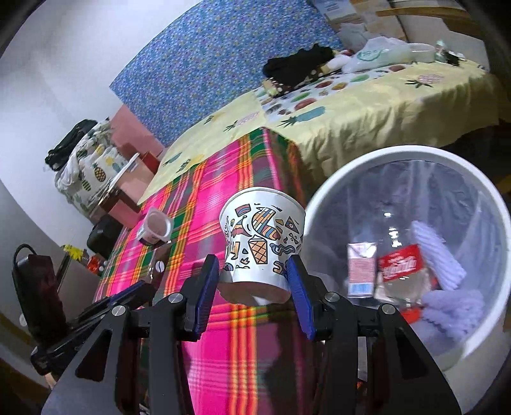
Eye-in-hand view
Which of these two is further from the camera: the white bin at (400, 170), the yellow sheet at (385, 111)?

The yellow sheet, it's more distant.

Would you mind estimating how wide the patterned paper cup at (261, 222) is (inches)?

Close to 2in.

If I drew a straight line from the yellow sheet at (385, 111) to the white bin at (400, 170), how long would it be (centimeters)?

Close to 33cm.

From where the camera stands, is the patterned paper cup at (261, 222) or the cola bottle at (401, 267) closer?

Pretty sure it's the patterned paper cup.

